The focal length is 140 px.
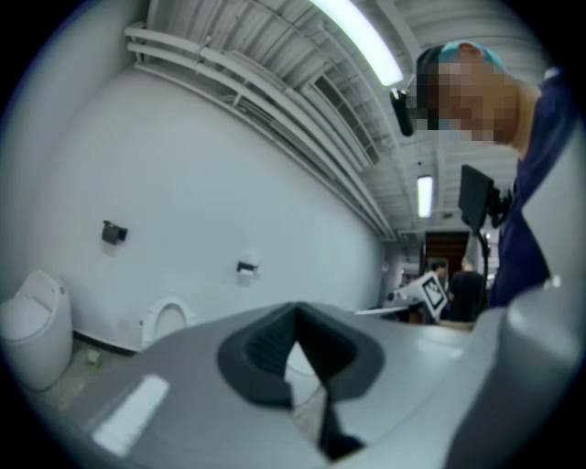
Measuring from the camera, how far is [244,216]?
4.137 feet

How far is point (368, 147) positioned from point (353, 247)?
1837 mm

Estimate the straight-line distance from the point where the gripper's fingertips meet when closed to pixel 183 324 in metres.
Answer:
1.012

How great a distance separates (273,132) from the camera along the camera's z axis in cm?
139.1

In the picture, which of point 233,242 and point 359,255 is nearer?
point 233,242

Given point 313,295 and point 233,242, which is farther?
point 313,295

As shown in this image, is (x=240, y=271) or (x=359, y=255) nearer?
(x=240, y=271)

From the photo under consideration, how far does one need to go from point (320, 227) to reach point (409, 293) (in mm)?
1804

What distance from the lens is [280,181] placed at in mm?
1538

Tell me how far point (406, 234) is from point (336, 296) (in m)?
2.795

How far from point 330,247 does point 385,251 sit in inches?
135.77

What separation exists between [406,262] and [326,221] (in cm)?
393.5

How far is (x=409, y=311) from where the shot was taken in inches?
6.41

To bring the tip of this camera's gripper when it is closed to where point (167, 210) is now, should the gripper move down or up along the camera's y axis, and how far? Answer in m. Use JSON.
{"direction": "up", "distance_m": 0.235}

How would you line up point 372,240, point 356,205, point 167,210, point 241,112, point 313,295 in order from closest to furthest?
point 167,210, point 241,112, point 313,295, point 356,205, point 372,240

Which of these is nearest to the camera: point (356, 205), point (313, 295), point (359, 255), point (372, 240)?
point (313, 295)

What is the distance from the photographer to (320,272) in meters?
1.920

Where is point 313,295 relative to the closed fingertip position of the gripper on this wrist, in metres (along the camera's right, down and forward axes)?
(0.276, 0.808, 1.714)

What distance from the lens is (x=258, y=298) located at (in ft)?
4.295

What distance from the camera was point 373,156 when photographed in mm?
1452

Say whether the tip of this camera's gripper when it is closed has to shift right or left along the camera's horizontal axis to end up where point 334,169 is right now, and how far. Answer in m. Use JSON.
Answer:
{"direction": "right", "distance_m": 0.537}

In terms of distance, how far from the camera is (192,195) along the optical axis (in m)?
0.963

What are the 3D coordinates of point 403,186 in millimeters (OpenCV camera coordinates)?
(1927, -833, 1977)

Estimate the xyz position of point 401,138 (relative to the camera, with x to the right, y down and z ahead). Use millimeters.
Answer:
(1344, -1184, 1250)

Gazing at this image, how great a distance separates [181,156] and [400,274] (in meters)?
5.819

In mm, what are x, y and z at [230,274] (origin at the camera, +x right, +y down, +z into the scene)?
(-564, 363, 1150)

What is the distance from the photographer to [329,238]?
208.9cm
